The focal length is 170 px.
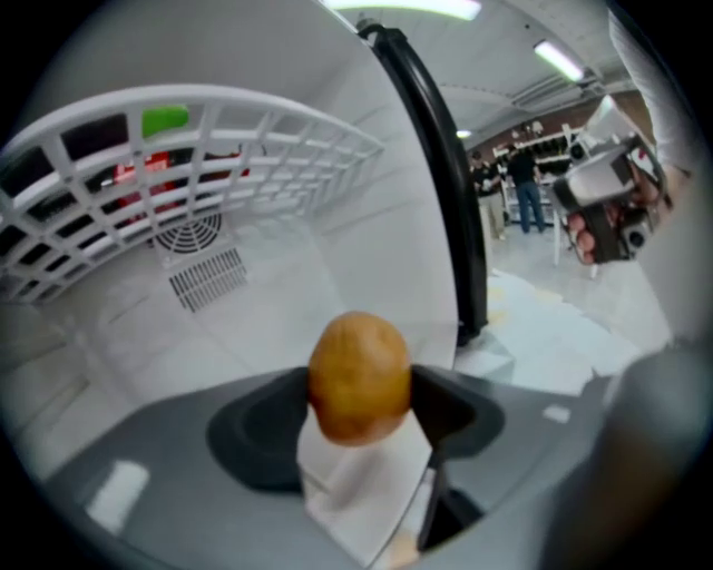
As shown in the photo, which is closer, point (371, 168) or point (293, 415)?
point (293, 415)

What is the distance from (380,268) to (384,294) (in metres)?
0.043

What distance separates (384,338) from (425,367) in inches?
1.06

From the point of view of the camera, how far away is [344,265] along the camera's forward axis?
276mm

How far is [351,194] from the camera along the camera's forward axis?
211 millimetres

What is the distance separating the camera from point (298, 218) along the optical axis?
258mm

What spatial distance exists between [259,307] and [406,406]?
203 mm

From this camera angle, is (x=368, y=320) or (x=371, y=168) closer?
(x=368, y=320)

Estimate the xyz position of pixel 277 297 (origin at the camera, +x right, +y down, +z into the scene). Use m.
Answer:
(-0.113, 0.020, 0.225)

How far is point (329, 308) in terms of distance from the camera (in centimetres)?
29.7

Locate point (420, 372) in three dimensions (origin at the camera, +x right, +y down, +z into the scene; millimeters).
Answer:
(33, 46, 79)

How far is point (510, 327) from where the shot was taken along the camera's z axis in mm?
226

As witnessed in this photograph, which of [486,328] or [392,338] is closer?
[392,338]

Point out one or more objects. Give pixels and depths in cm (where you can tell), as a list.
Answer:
- fruit [360, 376]: 7.5 cm
- wire shelf [167, 188]

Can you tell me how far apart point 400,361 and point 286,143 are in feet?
0.529

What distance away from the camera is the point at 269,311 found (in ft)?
0.700

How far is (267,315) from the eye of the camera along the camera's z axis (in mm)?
211

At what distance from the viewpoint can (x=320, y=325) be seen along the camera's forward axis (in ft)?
0.915
